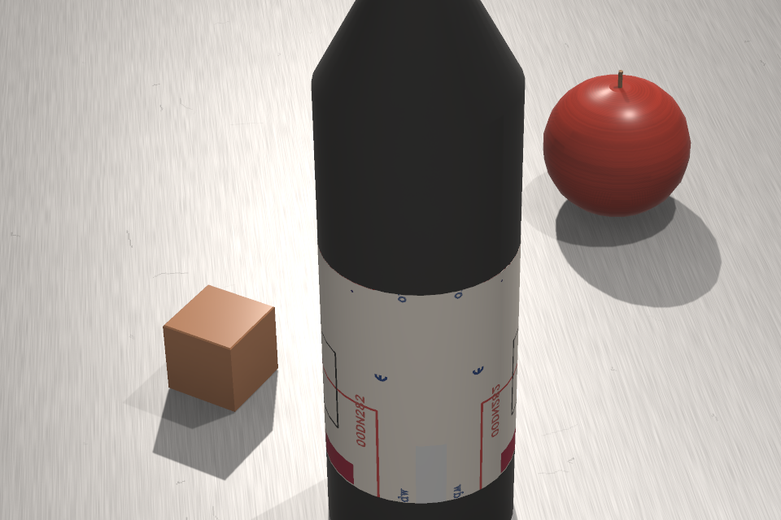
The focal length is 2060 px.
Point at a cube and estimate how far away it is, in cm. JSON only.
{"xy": [220, 347], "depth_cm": 101.7}
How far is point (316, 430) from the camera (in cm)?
102.5
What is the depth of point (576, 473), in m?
0.996
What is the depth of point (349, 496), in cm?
93.8
